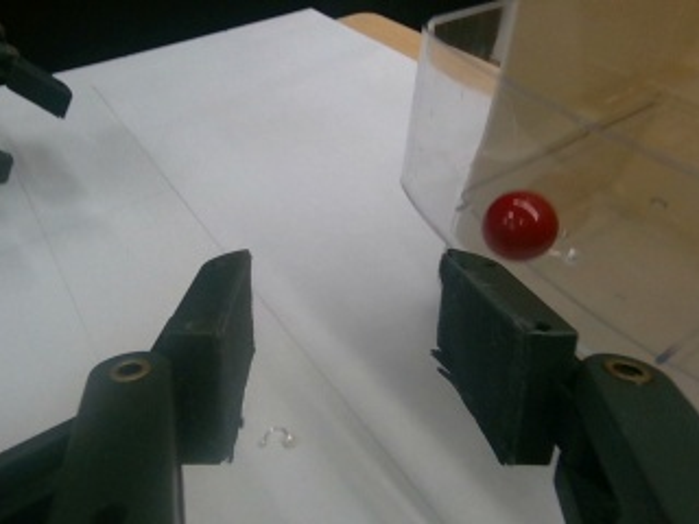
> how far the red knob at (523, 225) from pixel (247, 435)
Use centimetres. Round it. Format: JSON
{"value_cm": 16}
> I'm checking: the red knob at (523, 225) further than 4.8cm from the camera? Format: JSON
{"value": true}
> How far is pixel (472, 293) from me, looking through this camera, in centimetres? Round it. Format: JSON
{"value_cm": 9}
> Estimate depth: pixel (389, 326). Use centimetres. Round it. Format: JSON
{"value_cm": 26}
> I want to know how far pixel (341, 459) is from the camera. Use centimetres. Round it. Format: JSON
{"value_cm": 21}
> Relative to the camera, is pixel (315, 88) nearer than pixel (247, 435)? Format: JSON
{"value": false}
